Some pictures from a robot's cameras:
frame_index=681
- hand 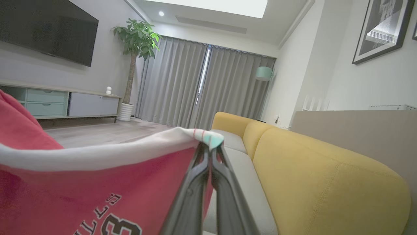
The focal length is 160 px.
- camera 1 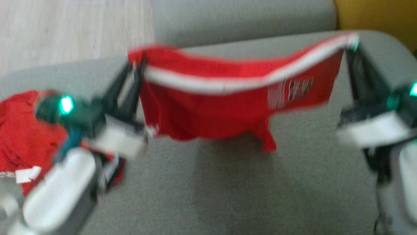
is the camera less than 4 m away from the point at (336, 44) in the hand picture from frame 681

Yes.

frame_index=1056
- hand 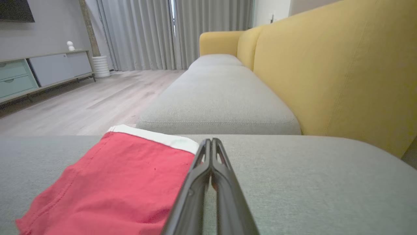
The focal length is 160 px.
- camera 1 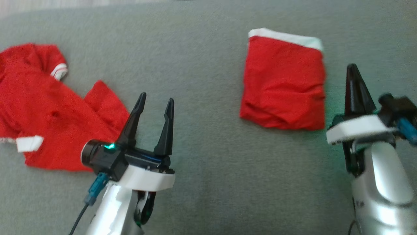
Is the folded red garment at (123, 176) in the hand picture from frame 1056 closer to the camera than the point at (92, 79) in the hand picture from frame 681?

Yes.

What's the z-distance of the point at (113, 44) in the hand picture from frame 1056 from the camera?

3.26 m.

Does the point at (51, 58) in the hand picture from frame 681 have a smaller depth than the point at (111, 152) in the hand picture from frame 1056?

No.

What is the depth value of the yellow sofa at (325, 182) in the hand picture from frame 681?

0.51 m.

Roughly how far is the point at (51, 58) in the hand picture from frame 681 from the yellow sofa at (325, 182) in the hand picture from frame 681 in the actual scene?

2.92 m.

